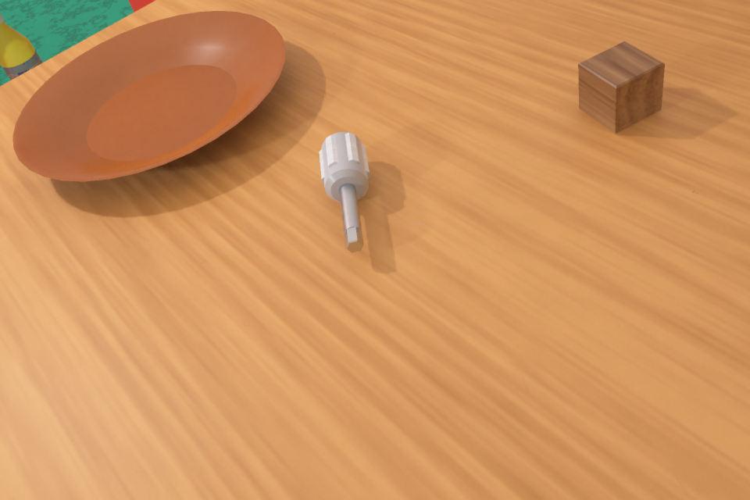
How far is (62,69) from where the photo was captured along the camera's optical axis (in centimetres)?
54.8

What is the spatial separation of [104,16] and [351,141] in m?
2.192

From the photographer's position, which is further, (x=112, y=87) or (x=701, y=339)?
(x=112, y=87)

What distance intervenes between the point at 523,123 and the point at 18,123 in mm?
346

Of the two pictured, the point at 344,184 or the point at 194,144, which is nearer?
the point at 344,184

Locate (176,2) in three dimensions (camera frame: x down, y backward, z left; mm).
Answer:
(-220, -645, 177)

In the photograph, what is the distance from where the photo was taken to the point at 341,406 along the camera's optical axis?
1.042 ft

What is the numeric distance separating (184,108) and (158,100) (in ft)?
0.096

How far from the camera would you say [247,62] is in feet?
1.722

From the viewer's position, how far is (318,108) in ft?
1.580

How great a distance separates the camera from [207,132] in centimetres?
48.3

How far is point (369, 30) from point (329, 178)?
192 millimetres

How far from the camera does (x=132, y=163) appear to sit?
0.472 metres

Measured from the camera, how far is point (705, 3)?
0.468 meters

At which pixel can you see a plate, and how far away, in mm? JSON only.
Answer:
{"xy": [149, 96], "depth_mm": 533}

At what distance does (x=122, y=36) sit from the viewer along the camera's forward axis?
567 millimetres

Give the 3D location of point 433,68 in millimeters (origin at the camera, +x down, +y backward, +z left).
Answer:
(-122, -484, -39)

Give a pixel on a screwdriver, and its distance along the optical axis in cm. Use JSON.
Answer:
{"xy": [346, 181], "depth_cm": 39.3}
